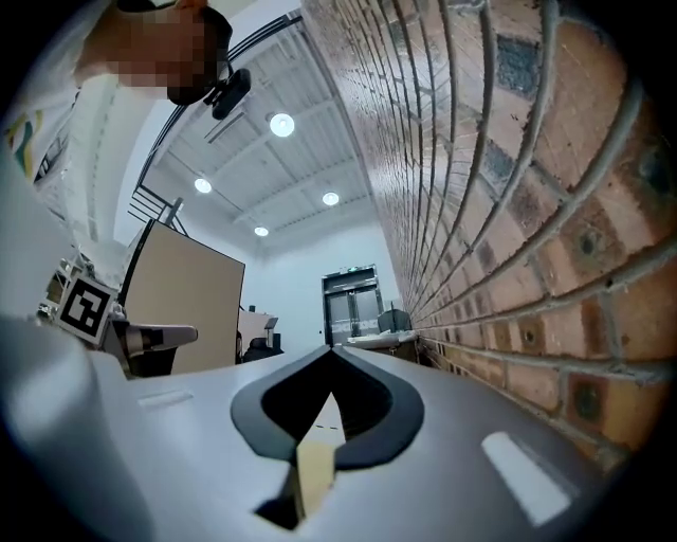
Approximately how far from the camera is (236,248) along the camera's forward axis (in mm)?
5147

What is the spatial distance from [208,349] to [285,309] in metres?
4.33

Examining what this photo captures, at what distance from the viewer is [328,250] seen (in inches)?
208.34

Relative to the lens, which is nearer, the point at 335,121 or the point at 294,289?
the point at 335,121

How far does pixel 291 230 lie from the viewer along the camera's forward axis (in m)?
6.16

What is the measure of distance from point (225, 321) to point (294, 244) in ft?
16.43

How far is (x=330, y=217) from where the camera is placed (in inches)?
223.50

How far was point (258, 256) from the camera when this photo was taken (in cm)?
605.1

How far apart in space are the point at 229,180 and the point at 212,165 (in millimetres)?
690

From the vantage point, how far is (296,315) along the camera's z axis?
4.91 meters

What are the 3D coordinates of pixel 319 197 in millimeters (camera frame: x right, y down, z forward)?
(-605, -2434, 5106)

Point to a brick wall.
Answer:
[509, 211]

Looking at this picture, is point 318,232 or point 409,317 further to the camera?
point 318,232

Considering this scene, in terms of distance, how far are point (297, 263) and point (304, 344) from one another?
273.7cm

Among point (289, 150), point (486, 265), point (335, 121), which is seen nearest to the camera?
point (486, 265)

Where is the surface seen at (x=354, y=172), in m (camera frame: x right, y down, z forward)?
(0.512, -2.929, 4.350)

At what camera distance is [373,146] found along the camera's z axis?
0.96 metres

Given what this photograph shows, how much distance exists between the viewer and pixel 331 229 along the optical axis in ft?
18.13
